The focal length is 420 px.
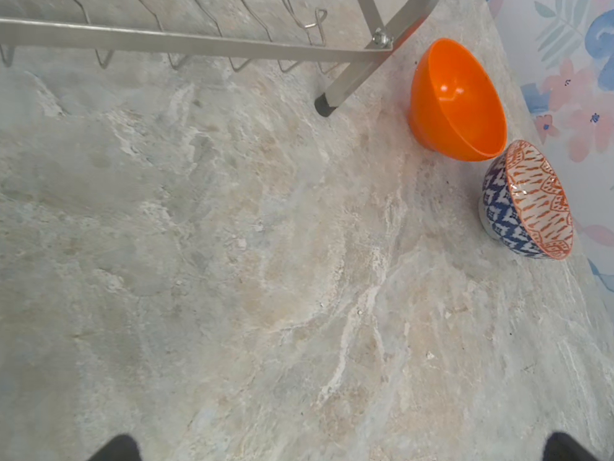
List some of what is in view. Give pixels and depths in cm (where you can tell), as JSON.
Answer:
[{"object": "plain orange bowl", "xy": [454, 103]}, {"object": "red-orange patterned bowl", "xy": [532, 200], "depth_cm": 44.0}]

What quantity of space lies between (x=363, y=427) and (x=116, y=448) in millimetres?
206

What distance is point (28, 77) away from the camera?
219mm

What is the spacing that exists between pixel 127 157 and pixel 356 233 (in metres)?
0.161

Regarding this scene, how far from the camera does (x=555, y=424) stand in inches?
15.29

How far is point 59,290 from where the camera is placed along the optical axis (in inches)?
7.89

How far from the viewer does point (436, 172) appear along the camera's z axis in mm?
397

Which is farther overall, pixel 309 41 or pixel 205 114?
pixel 309 41

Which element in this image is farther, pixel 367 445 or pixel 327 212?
pixel 327 212

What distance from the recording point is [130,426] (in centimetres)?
20.1

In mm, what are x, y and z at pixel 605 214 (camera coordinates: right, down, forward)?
(450, -23, 587)

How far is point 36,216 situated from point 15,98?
57mm

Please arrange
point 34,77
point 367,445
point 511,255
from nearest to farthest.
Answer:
point 34,77, point 367,445, point 511,255

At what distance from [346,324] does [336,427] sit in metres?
0.060

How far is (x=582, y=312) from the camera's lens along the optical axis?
48.8 cm

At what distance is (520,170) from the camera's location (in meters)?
0.432

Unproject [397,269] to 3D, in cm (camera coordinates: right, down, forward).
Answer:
(7.3, 2.9, 32.7)

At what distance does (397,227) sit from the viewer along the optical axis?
34.1cm
